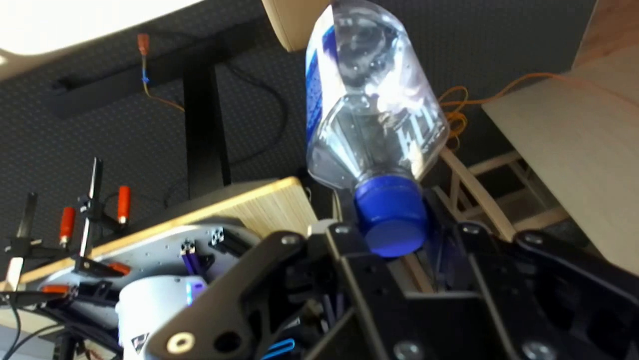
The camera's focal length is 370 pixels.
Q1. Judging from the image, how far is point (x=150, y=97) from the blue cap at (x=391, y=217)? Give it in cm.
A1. 126.1 centimetres

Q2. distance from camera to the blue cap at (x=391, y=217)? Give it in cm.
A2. 14.3 centimetres

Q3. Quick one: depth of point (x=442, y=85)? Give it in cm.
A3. 160.5 centimetres

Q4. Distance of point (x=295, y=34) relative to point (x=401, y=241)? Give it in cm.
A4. 40.6 centimetres

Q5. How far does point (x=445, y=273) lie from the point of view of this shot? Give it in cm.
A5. 13.4 centimetres

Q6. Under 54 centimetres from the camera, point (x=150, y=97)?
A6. nope

